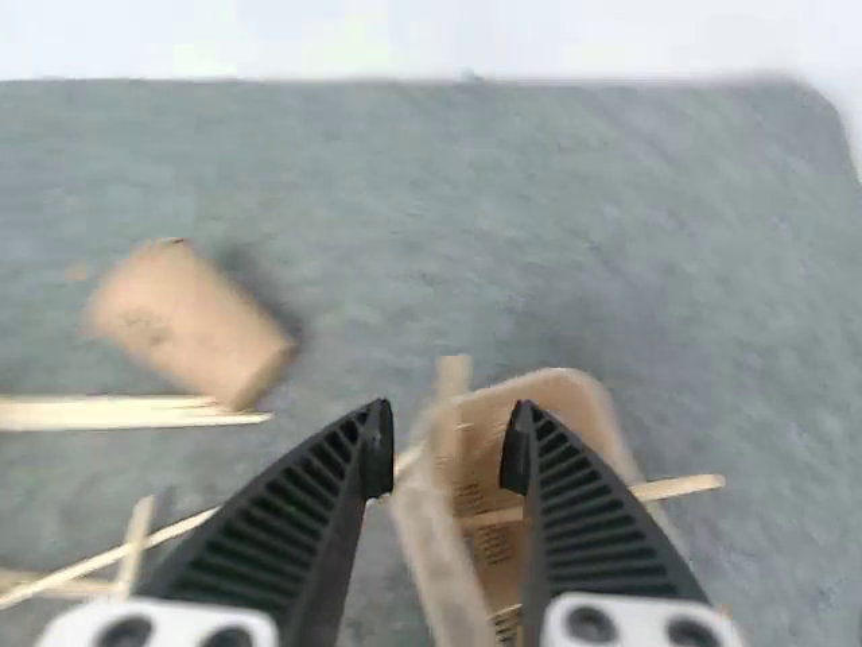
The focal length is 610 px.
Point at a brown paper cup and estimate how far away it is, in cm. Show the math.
Location: (166, 306)
Edge pixels: (155, 367), (230, 283)
Size in pixels = √((230 - 155)² + (367 - 283)²) = 113 px
Real size ≈ 6.3 cm
Distance = focal length · real size / size in pixels = 610 · 6.3 / 113 = 34.0 cm
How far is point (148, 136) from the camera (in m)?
0.471
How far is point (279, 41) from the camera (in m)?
0.471
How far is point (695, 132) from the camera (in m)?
0.509
